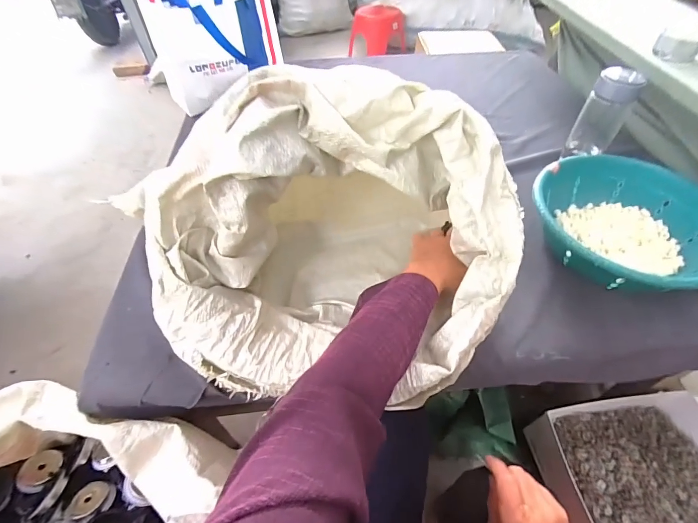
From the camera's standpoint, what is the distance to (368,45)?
7.883ft

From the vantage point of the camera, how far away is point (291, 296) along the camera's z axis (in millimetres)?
510

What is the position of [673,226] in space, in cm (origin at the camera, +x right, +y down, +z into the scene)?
(51.9, -5.6, 56.1)

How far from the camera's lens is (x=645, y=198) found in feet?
1.92

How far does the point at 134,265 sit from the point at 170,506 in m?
0.33

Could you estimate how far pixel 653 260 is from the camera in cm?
53.1

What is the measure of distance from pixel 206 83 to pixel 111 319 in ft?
1.96

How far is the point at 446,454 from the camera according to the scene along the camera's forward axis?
72.1cm

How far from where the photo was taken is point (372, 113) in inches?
13.91

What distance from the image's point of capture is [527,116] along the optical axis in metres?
0.88

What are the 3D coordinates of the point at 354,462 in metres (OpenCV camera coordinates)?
(0.004, 0.138, 0.245)

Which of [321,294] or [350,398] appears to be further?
[321,294]

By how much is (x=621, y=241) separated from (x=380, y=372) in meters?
0.49

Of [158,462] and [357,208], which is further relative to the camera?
[357,208]

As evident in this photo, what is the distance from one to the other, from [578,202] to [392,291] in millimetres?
445

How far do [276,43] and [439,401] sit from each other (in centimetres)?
92.7

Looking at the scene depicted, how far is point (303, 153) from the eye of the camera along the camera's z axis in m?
0.36

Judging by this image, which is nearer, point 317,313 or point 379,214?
point 317,313

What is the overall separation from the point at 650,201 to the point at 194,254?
2.316ft

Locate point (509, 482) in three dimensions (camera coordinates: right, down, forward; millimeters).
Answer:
(168, 231, 372)

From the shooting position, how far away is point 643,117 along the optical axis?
2.434 feet

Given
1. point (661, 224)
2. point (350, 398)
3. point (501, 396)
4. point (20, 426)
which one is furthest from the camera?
point (501, 396)

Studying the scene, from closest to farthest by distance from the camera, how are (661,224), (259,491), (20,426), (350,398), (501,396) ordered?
(259,491) < (350,398) < (20,426) < (661,224) < (501,396)
